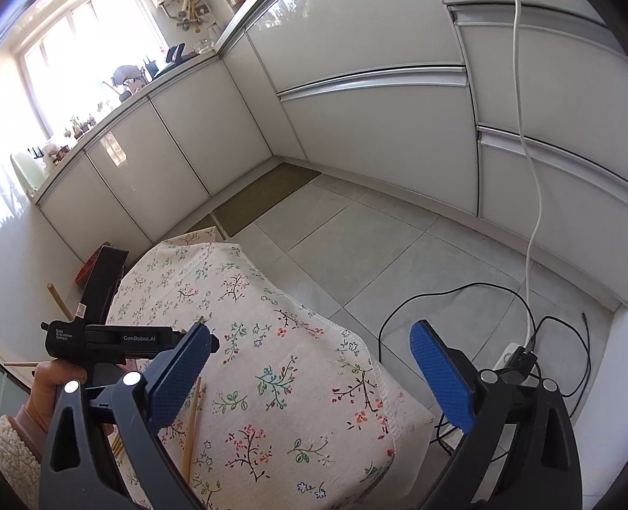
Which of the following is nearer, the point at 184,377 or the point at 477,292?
the point at 184,377

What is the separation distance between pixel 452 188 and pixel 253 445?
57.9 centimetres

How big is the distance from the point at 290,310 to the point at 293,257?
18.54 inches

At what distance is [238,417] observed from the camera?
197 mm

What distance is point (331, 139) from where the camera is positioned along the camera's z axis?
759 mm

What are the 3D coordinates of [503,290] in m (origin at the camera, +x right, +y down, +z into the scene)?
(0.405, 0.075, 0.420)

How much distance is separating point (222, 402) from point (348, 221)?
0.655 metres

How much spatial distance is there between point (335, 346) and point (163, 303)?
1.054 ft

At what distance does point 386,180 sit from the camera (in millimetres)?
686

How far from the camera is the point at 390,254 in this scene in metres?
0.621

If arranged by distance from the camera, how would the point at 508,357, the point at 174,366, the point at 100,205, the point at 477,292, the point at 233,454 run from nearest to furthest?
1. the point at 174,366
2. the point at 233,454
3. the point at 508,357
4. the point at 477,292
5. the point at 100,205

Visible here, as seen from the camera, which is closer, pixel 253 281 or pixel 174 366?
pixel 174 366

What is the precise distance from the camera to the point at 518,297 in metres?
0.393

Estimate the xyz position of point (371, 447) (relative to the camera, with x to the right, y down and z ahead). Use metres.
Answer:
(0.043, 0.143, 0.144)

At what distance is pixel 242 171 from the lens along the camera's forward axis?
1.261 meters

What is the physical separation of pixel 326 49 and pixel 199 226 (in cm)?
104.5

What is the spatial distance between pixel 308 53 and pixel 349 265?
599 mm

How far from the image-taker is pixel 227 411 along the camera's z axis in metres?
0.206

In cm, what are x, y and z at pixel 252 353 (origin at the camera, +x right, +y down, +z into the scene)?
(-6.5, 10.5, 24.6)

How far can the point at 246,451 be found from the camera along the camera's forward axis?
169 mm

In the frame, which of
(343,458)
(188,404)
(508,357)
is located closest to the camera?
(343,458)

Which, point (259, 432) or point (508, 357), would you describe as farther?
point (508, 357)

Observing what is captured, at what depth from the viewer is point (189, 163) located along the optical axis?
108.1 centimetres
